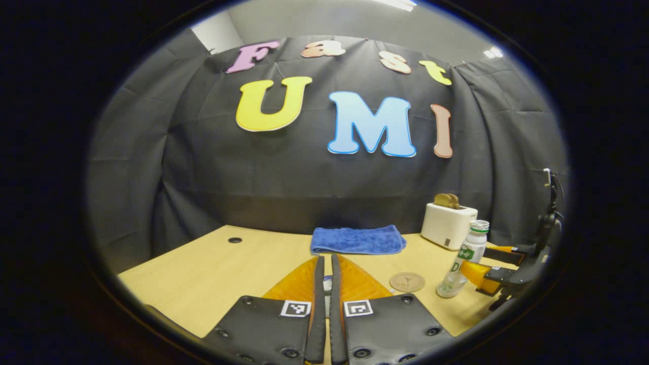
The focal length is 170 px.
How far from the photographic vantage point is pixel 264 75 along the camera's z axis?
621 mm

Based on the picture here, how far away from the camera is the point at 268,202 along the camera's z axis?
2.156ft

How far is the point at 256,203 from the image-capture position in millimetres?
657

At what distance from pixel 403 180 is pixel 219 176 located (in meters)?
0.817

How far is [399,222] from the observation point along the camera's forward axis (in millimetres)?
670

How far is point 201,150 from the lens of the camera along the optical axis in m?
0.583

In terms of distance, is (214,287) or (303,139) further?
(303,139)

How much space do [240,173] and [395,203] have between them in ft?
2.264

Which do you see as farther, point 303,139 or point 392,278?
point 303,139

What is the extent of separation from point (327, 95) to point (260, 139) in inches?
15.10

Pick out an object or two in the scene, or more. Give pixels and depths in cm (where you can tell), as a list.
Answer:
- lid [328, 286]
- coaster [406, 282]: 31.5 cm
- blue towel [358, 240]: 57.9 cm

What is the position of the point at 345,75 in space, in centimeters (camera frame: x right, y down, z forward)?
(9.8, -65.1, 63.8)

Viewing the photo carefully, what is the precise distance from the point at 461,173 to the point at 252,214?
1089 millimetres

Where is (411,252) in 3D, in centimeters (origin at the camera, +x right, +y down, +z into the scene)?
(31.3, 27.0, 49.0)

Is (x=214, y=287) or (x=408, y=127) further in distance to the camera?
(x=408, y=127)

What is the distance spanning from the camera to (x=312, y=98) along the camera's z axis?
63.9cm

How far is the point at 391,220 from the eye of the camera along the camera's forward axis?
669mm

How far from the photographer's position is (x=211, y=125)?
22.85 inches
